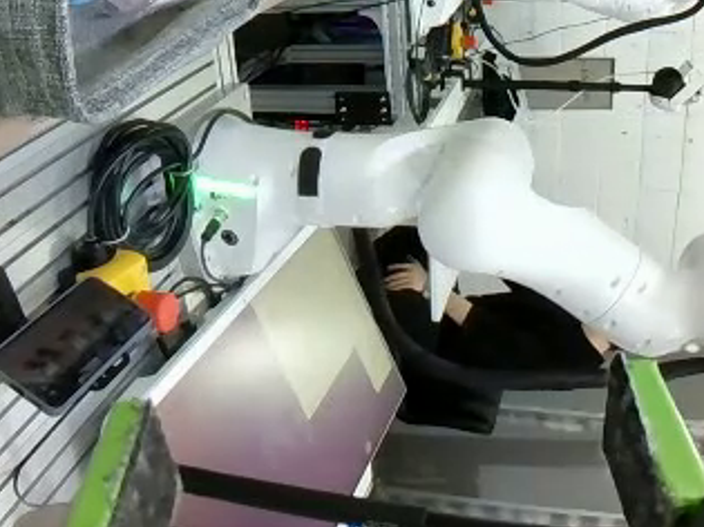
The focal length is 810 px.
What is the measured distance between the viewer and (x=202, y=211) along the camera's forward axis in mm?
937

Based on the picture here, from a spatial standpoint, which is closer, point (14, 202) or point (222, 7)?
point (222, 7)

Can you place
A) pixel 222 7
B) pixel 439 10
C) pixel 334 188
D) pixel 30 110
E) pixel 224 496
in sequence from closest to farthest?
pixel 30 110 → pixel 222 7 → pixel 224 496 → pixel 334 188 → pixel 439 10

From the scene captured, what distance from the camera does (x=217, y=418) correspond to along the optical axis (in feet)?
3.055

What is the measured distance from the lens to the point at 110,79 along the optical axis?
0.435 m

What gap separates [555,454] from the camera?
3197 mm

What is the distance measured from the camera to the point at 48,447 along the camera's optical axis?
739 mm

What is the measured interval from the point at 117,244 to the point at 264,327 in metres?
0.308

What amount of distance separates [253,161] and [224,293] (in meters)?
0.200

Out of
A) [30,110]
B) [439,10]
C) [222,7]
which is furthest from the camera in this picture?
[439,10]

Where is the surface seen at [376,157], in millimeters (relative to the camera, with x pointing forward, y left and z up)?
(894, -27, 118)

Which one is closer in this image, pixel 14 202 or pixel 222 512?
pixel 14 202

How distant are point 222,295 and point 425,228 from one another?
302 millimetres

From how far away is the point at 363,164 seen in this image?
0.892 meters

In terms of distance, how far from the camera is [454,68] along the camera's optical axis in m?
2.226

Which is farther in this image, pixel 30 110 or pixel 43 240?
pixel 43 240

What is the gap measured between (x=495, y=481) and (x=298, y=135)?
8.211ft

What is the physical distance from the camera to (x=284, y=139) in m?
0.930

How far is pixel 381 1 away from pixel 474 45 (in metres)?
0.618

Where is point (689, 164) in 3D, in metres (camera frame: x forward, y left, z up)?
(3.369, -1.505, 0.422)

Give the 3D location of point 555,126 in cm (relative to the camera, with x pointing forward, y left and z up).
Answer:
(342.4, -89.2, 59.3)

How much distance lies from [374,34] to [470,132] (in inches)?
48.78

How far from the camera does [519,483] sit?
310.8 cm
